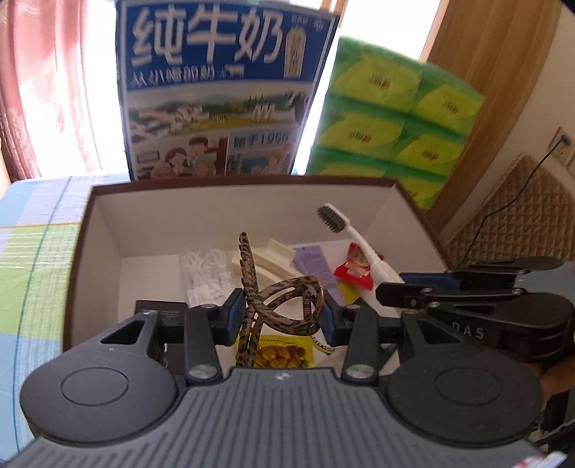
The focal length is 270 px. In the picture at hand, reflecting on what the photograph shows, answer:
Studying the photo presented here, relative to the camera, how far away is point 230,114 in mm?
266

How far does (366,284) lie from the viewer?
31.0 centimetres

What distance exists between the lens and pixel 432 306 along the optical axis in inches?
5.09

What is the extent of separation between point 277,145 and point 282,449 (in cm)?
33.2

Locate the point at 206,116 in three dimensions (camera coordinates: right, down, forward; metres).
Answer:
(-0.079, -0.117, 0.252)

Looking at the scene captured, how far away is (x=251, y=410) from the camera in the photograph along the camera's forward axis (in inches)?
1.86

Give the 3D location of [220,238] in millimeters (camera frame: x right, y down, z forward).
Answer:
(-72, 10, 303)

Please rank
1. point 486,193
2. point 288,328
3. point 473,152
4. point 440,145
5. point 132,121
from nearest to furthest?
point 288,328, point 132,121, point 440,145, point 473,152, point 486,193

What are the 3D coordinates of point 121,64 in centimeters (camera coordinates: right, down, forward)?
(-13.8, -14.1, 16.6)

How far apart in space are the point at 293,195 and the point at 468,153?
2.036 ft

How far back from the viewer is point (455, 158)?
1.253 feet

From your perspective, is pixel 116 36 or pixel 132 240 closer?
pixel 116 36

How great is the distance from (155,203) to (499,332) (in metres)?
0.276

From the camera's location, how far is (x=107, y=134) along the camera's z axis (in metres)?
1.010

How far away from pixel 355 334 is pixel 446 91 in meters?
0.392

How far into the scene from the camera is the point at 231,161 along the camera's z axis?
318mm

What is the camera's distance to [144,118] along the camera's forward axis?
0.715ft

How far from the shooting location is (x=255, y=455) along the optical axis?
3.6 centimetres

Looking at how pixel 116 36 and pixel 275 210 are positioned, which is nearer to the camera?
pixel 116 36

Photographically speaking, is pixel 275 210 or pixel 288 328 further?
pixel 275 210

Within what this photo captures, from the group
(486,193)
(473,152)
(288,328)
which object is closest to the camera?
(288,328)

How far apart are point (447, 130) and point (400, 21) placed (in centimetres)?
26.0

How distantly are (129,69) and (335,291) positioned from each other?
1.033ft
